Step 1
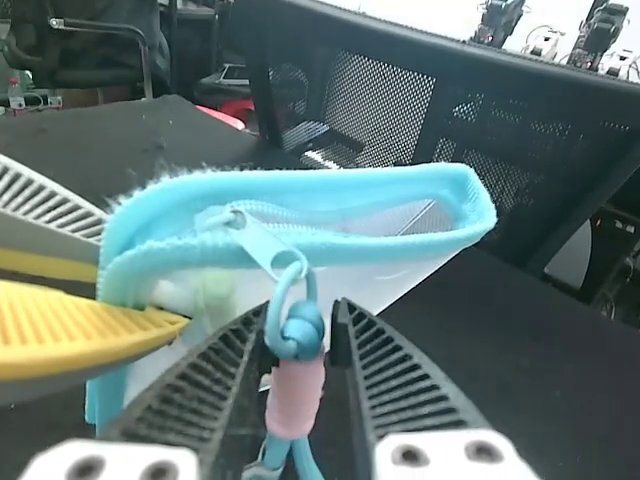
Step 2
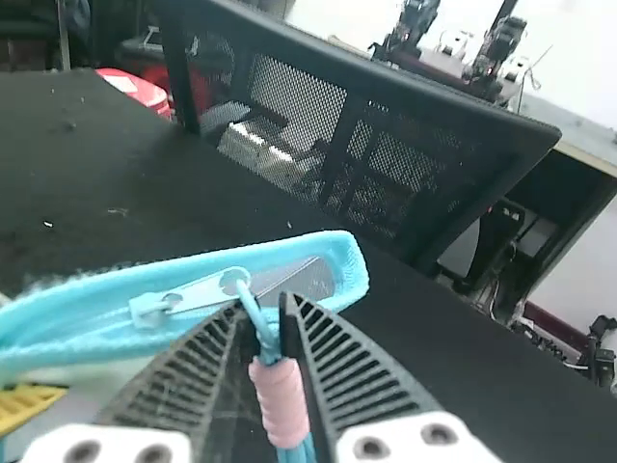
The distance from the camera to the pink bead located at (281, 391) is fourteen centimetres.
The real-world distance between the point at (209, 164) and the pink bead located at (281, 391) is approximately forty-four centimetres.
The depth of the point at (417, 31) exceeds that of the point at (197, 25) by sixty-four centimetres.
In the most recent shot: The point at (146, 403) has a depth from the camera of eight centimetres.
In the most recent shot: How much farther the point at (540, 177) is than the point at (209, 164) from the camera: sixty-eight centimetres.
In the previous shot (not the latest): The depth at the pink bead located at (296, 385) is thirteen centimetres.
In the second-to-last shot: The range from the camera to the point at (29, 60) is one hundred fifty-two centimetres.
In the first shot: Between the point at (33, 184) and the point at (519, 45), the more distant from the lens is the point at (519, 45).
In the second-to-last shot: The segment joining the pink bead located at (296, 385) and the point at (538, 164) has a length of forty centimetres.
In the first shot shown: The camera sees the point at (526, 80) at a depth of forty centimetres.
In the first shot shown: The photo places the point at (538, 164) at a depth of forty-five centimetres.
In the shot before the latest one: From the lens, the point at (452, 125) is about forty-seven centimetres away.
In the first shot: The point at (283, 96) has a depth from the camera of fifty-nine centimetres.
